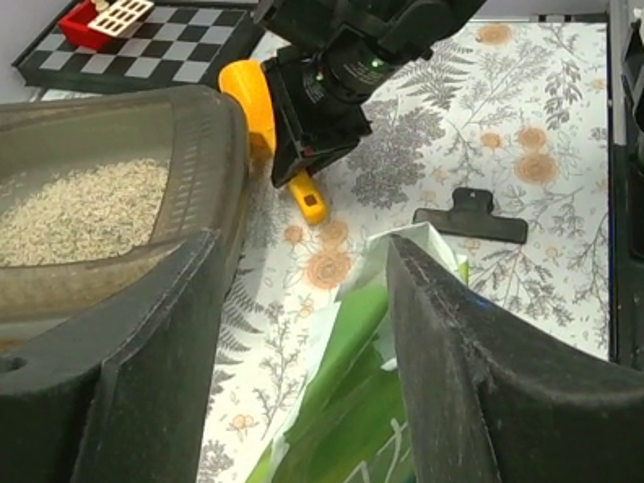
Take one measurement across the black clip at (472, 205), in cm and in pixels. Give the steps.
Actual size ≈ 4.4 cm
Opposite edges: (469, 235), (475, 189)
Size in pixels = √((475 - 469)² + (235 - 189)²) = 46 px
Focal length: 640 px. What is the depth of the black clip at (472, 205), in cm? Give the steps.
Depth = focal length · actual size / size in pixels = 640 · 4.4 / 46 = 61.2 cm
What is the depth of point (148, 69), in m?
0.790
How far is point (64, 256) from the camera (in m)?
0.637
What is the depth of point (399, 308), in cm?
12.8
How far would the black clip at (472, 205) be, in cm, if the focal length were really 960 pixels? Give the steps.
Depth = focal length · actual size / size in pixels = 960 · 4.4 / 46 = 91.8 cm
